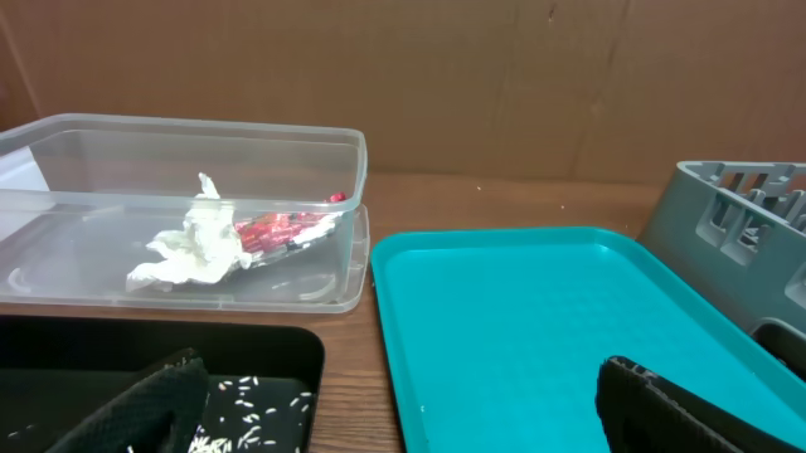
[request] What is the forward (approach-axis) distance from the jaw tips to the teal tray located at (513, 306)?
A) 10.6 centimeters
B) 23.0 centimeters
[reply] B) 23.0 centimeters
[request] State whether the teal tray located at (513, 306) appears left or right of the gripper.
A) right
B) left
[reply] A) right
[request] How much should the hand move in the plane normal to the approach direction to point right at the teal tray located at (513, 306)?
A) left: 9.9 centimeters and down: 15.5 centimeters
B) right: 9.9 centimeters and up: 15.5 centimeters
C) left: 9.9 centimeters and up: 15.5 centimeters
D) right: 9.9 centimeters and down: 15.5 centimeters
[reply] D) right: 9.9 centimeters and down: 15.5 centimeters
